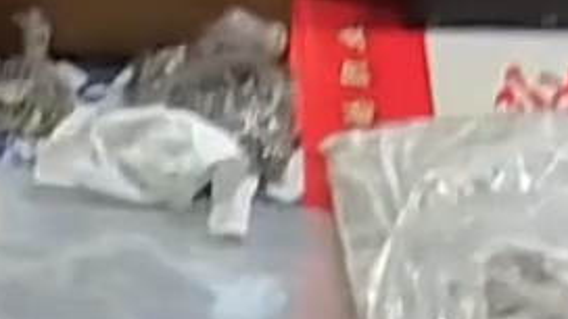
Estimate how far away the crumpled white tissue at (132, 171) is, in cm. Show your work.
Opposite edges: (42, 140), (253, 203)
Physical span ≈ 9.9 cm
Apparent span = √((253 − 42)² + (203 − 140)²) = 220 px
Focal length ≈ 1200 px
Distance from the camera = focal length × physical span ÷ apparent span = 1200 × 9.9 ÷ 220 = 54.0 cm
